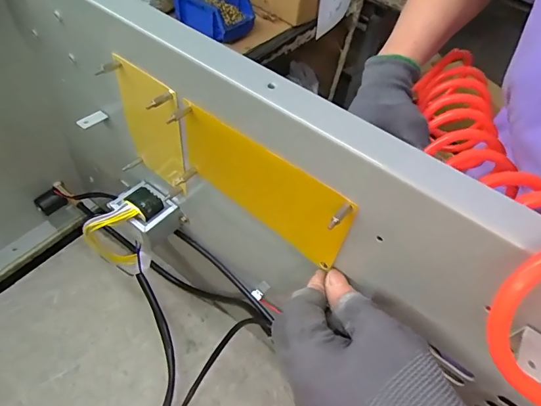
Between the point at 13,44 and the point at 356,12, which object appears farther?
the point at 356,12

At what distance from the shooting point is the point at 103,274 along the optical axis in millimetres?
467

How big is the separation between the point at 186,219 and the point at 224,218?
3.8cm

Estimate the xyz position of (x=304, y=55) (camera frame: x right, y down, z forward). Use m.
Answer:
(0.101, -0.441, 1.141)

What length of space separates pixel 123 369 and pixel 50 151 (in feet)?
0.89

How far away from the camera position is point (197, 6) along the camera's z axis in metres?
0.76

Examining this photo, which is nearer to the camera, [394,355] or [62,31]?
[394,355]

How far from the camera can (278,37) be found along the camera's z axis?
83.7 centimetres

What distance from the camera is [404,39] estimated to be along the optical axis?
36.7 centimetres

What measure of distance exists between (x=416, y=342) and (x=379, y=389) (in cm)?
3.2

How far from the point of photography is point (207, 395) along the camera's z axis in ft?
1.31

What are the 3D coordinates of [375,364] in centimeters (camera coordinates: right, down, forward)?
(5.3, 8.2, 19.4)

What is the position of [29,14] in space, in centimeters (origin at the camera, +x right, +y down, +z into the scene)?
(-20.1, -15.7, 31.8)

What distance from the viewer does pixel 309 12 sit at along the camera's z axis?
85.9cm

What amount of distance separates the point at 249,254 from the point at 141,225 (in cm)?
10.4

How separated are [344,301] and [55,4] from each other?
0.29 m

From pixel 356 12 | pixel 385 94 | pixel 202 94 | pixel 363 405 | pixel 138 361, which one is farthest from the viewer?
pixel 356 12

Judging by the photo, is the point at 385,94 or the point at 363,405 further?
the point at 385,94

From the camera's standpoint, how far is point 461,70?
406 mm

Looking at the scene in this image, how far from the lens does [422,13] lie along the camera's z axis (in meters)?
0.37

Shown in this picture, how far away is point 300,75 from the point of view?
1200 mm

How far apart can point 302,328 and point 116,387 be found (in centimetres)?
28.7

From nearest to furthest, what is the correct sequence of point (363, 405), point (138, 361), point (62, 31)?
point (363, 405) < point (62, 31) < point (138, 361)
